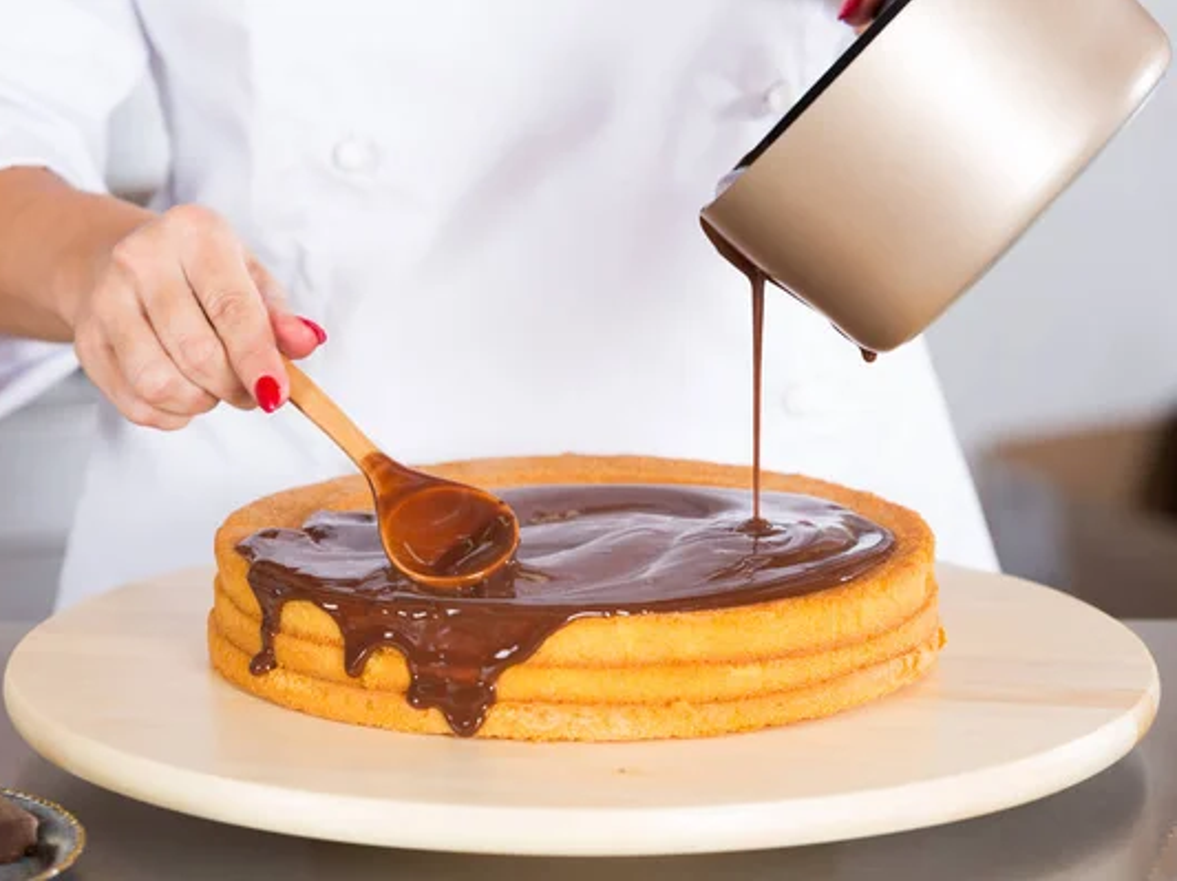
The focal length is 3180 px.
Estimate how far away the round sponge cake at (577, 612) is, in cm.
96.4
